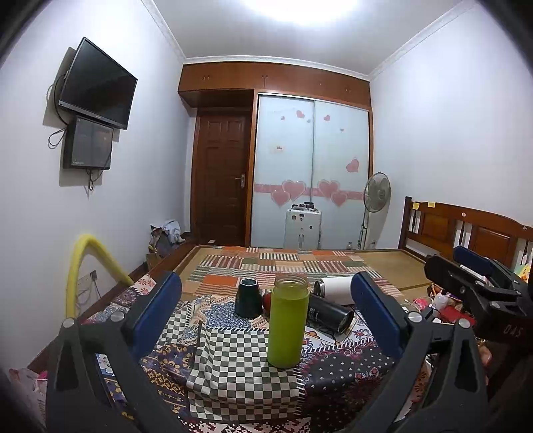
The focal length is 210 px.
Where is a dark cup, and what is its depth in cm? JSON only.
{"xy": [249, 298], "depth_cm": 46.9}
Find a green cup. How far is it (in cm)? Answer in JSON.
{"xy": [287, 321], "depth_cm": 28.3}
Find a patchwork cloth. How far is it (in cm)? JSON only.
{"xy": [233, 373], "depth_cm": 27.4}
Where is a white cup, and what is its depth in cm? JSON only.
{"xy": [335, 289], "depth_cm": 49.4}
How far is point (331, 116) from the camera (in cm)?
227.9
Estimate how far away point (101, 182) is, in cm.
105.2
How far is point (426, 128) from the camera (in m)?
1.285
